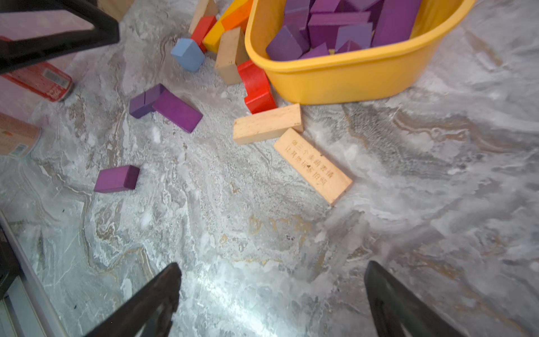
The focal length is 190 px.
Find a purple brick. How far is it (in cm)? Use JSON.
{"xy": [116, 179], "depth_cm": 24.6}
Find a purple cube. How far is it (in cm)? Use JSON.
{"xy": [289, 45], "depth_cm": 18.7}
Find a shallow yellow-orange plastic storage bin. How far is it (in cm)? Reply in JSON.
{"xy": [369, 74], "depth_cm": 14.4}
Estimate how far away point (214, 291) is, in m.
0.17
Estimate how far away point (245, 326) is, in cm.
15.3
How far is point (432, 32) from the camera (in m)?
0.11
